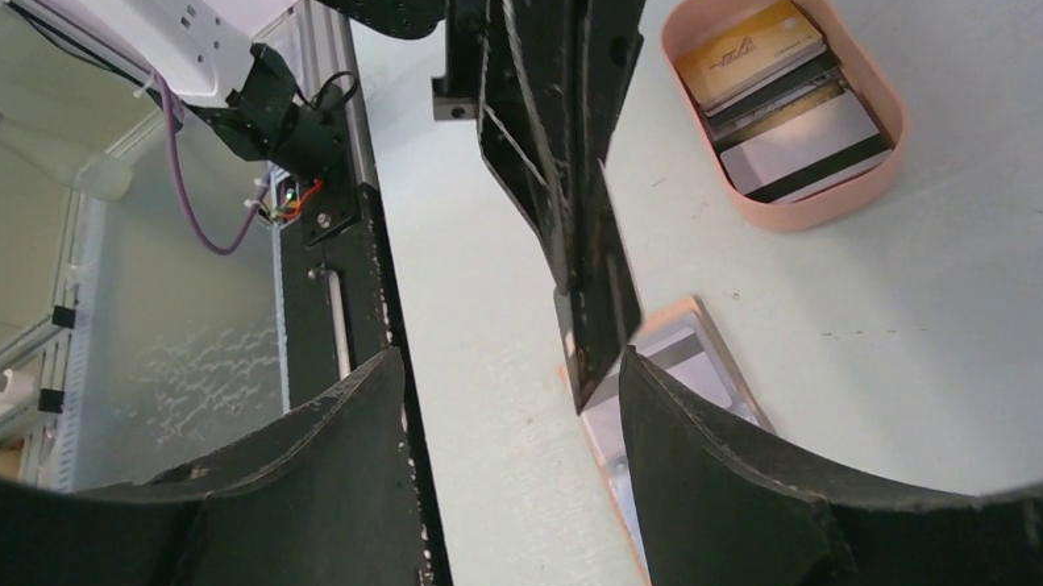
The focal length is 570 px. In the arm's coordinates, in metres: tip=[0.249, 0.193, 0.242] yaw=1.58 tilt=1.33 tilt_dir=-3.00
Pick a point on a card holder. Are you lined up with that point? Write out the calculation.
Card holder: at (710, 19)
Where the gripper would land, going straight down: (688, 462)
Gap right in the image ≈ 0.057 m
Gap up in the image ≈ 0.307 m
Image right, in the arm's axes = (cos(yaw), sin(yaw)) = (cos(1.58), sin(1.58)) = (-0.009, 1.000)
Image up, in the arm's axes = (-sin(yaw), cos(yaw)) = (-1.000, -0.009)
Move = gap right · image right + gap up · image up = 0.057 · (-0.009, 1.000) + 0.307 · (-1.000, -0.009) = (-0.308, 0.054) m
New position = tip + move = (0.249, 0.193) + (-0.308, 0.054) = (-0.059, 0.247) m
Length of the move = √((-0.308)² + 0.054²) = 0.313 m
Lined up (within 0.02 m)? 0.313 ≥ 0.02, so no
